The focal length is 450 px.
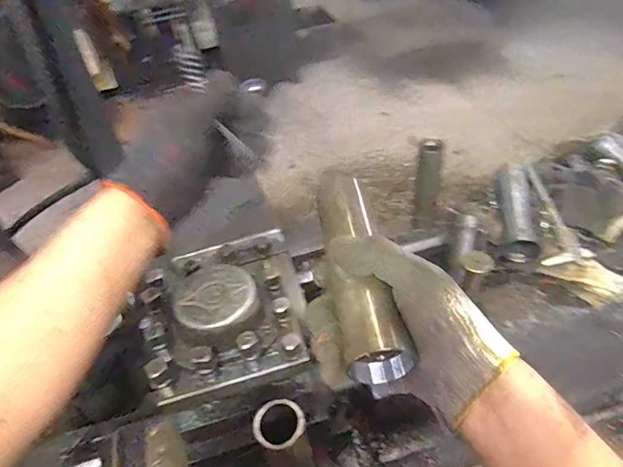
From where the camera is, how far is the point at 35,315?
0.997 ft

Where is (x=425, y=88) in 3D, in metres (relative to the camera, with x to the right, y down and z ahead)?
(0.674, -0.855, 2.672)

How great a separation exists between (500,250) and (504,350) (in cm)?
52.0

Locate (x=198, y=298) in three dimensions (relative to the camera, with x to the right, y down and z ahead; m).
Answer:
(-0.116, 0.067, 0.464)

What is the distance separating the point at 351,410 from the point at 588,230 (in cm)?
46.3

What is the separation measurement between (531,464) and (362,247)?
158 mm

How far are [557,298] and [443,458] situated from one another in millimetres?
317

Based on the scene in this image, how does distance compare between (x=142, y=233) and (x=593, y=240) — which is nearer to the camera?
(x=142, y=233)

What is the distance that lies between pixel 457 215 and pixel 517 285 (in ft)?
0.510

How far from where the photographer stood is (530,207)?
0.755 m

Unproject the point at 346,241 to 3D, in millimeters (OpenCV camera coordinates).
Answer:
(24, 5, 304)

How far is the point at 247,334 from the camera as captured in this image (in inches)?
16.91

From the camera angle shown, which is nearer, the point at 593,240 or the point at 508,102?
the point at 593,240

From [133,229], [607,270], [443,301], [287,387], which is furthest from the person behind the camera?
[607,270]

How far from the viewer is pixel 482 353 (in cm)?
26.6

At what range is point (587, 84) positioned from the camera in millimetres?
2418

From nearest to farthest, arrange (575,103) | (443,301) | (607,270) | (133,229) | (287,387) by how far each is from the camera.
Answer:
1. (443,301)
2. (133,229)
3. (287,387)
4. (607,270)
5. (575,103)

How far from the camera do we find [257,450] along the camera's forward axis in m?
0.536

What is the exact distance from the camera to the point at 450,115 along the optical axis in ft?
8.424

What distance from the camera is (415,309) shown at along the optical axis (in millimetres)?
284

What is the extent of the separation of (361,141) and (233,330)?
2.371 m

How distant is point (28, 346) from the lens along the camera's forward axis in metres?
0.299

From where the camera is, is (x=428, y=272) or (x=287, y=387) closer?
(x=428, y=272)
